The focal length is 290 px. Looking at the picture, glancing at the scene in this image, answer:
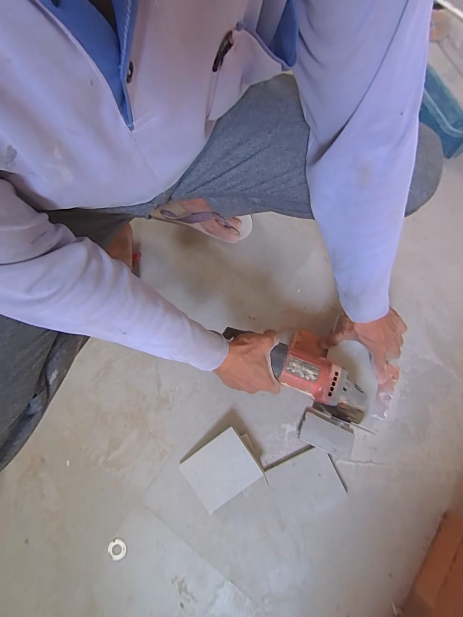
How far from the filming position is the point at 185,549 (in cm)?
49.6

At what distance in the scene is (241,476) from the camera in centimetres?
49.4

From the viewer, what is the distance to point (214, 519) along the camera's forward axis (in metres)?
0.503

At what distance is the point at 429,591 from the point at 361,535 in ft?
0.361

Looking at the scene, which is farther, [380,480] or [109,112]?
[380,480]

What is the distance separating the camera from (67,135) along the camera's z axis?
0.190 m

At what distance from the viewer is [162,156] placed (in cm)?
26.7

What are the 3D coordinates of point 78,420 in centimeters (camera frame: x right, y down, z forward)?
(-28.8, 21.1, 55.2)

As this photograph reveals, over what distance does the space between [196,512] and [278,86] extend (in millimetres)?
648

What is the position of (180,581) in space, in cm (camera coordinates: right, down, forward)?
(-8.4, 44.9, 48.2)

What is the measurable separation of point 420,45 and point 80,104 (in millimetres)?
240

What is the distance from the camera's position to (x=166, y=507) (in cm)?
51.4

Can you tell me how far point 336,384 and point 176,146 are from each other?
37.3 centimetres

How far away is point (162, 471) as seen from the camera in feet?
1.732

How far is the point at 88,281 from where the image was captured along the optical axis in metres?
0.286

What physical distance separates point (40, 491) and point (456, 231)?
0.966 metres

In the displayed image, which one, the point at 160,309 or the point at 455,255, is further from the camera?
the point at 455,255

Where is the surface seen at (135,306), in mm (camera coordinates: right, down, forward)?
(-103, -2, 316)

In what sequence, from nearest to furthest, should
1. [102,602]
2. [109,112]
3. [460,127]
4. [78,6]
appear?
[78,6], [109,112], [102,602], [460,127]

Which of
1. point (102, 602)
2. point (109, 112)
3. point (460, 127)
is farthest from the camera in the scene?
point (460, 127)

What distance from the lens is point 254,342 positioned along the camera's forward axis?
1.337ft

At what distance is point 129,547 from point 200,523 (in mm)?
121

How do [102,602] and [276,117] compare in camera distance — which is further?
[102,602]
